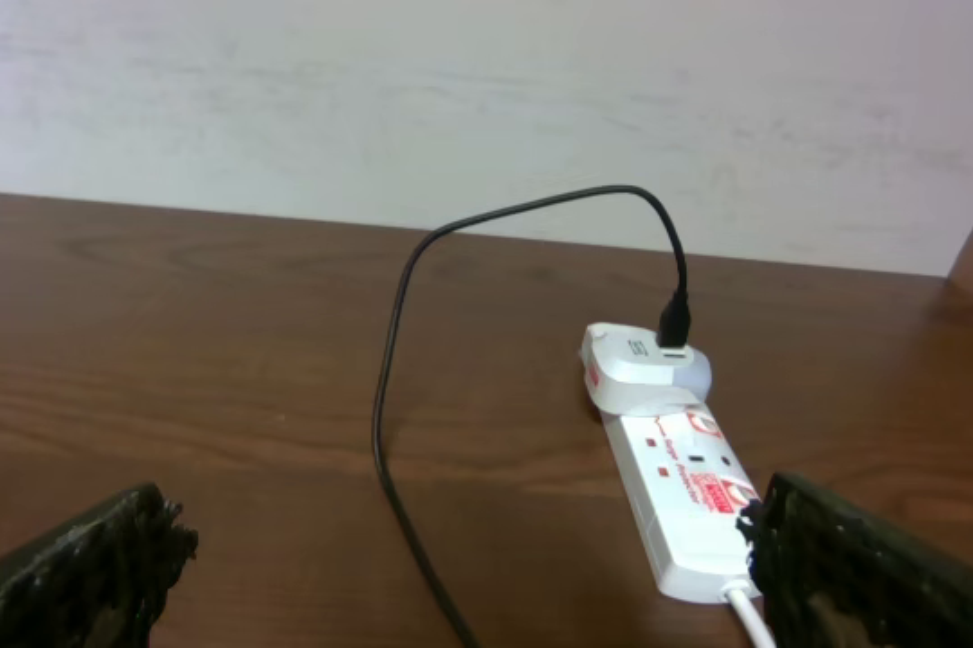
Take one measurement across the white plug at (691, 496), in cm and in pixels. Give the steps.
Physical span ≈ 15.5 cm
Endpoints: (631, 328), (727, 595)
Apparent span = sqrt((727 - 631)^2 + (595 - 328)^2) = 284 px
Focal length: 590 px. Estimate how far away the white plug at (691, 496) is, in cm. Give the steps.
Depth = focal length * physical span / apparent span = 590 * 15.5 / 284 = 32.2 cm
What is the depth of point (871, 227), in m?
0.625
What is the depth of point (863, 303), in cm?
57.1
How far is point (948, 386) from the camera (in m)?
0.457
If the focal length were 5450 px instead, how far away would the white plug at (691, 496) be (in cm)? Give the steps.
Depth = focal length * physical span / apparent span = 5450 * 15.5 / 284 = 297.4 cm
